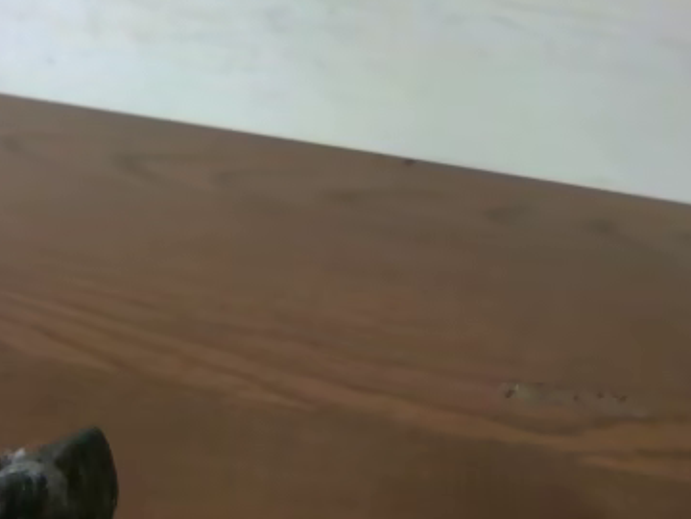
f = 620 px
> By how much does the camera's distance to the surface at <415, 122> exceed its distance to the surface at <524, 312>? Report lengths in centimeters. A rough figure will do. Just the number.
17
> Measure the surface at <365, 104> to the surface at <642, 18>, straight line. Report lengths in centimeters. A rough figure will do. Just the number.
25
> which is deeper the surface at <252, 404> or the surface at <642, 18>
surface at <642, 18>
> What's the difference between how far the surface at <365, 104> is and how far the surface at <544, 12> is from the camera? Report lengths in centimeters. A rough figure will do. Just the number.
8
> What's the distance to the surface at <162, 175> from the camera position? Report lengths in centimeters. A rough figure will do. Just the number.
54
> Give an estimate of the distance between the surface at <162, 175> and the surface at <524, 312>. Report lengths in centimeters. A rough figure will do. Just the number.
32
